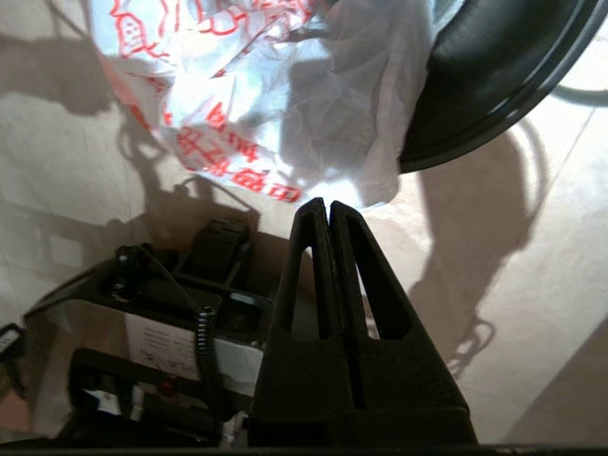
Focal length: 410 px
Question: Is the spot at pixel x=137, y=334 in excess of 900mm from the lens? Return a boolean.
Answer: false

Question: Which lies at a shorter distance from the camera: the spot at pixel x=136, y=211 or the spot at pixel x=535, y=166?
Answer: The spot at pixel x=535, y=166 is the nearer one.

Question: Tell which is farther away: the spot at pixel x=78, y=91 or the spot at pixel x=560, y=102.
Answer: Farther: the spot at pixel x=78, y=91

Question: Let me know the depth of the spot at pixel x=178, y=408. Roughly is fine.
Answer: 567mm from the camera.

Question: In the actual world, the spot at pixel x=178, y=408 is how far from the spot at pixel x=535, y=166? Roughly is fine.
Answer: It comes to 581mm.

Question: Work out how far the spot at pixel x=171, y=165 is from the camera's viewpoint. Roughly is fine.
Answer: Looks like 644mm.

